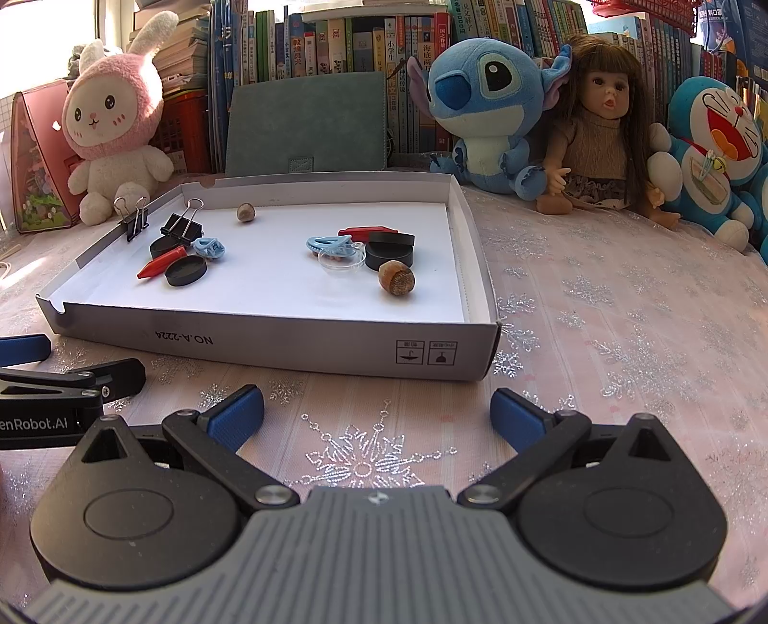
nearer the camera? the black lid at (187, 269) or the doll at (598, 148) The black lid
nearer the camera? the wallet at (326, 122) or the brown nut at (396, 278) The brown nut
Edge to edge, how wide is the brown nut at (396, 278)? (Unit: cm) 2.3 centimetres
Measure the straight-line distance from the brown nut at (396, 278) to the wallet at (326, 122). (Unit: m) 0.303 metres
